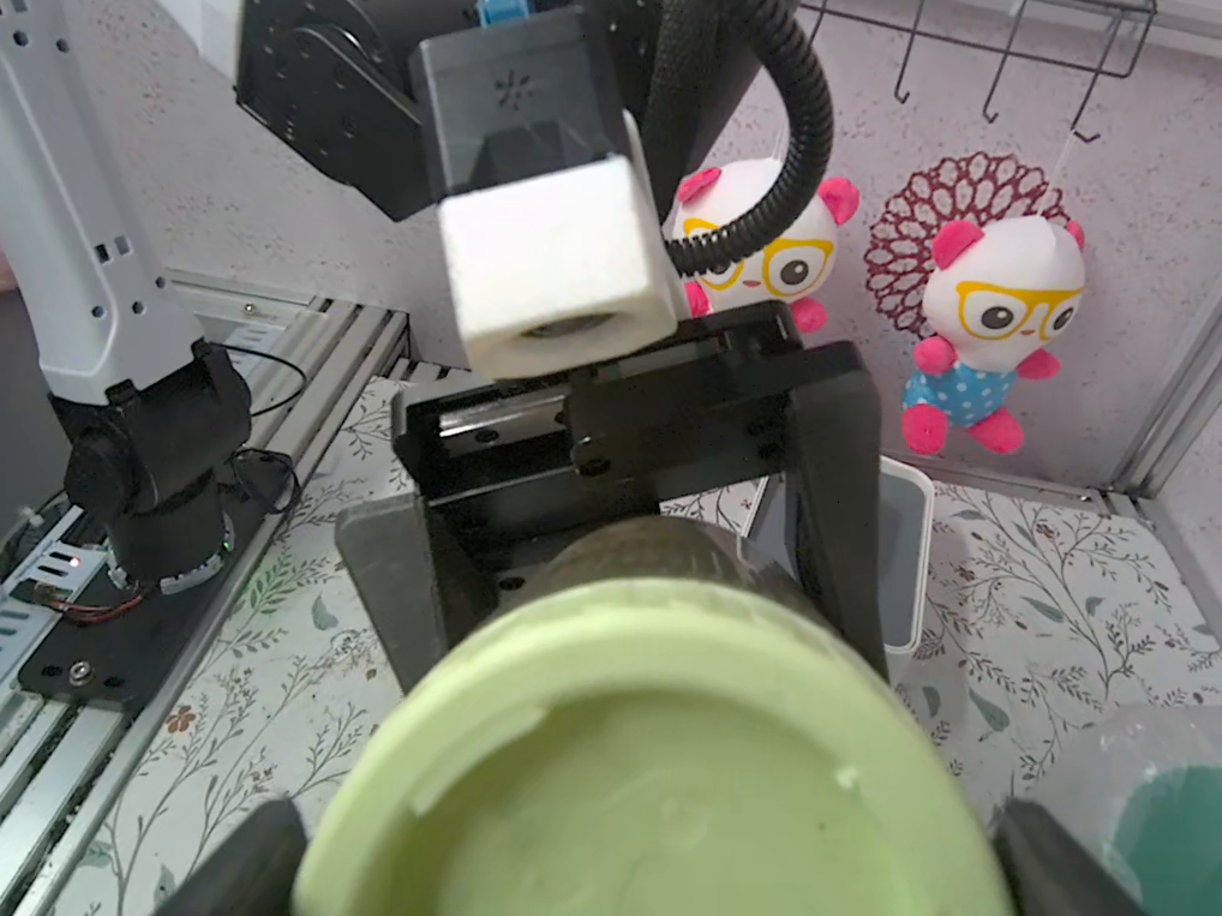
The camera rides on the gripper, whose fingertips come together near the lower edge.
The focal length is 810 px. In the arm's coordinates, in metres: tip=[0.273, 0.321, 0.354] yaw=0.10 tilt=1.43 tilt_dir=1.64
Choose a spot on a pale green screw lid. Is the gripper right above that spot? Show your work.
Pale green screw lid: pixel (646, 886)
Going straight down, the gripper lands at: (655, 855)
Offset right in the image ~ -0.003 m
Offset up in the image ~ -0.010 m
Image right, in the arm's axes = (cos(yaw), sin(yaw)) = (cos(0.10), sin(0.10)) = (0.995, 0.100)
Image up, in the arm's axes = (-sin(yaw), cos(yaw)) = (-0.100, 0.995)
Move = offset right * image right + offset up * image up = -0.003 * (0.995, 0.100) + (-0.010) * (-0.100, 0.995) = (-0.002, -0.010) m
Goal = tip + move = (0.273, 0.321) + (-0.002, -0.010) = (0.271, 0.311) m
Distance to move = sqrt((-0.002)**2 + (-0.010)**2) = 0.010 m
Lined up (within 0.02 m)? 0.010 < 0.02, so yes
